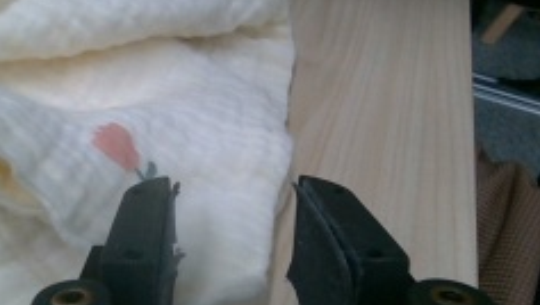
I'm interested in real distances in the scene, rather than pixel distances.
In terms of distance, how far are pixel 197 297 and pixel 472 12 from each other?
0.258 metres

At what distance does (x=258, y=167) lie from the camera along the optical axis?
0.158m

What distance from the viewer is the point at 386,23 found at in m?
0.256

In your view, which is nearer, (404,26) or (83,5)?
(83,5)

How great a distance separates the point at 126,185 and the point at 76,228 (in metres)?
0.021

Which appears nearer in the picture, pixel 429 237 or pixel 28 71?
pixel 28 71

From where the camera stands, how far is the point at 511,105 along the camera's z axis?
131.3 centimetres

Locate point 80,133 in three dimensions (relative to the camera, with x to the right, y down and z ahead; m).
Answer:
(-0.048, -0.005, 0.121)

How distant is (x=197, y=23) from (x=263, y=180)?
67 millimetres

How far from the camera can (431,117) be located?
0.726 ft

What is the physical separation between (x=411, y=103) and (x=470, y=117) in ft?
0.084

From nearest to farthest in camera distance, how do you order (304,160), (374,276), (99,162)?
(374,276)
(99,162)
(304,160)

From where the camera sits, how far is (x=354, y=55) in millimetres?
235

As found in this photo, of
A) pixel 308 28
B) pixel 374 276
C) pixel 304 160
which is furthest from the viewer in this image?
pixel 308 28

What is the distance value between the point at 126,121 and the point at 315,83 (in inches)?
3.95

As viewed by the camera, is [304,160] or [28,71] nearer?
[28,71]

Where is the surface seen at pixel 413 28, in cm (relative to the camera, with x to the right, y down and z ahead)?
(6.8, -6.0, 25.9)

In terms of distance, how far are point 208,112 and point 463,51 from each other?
0.148m

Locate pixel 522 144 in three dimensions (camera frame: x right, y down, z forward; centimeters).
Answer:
(56.6, -1.4, 123.8)

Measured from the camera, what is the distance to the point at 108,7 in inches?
6.34

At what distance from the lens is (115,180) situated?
117 mm

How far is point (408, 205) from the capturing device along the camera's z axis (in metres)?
0.189

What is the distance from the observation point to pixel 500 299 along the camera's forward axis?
0.251m
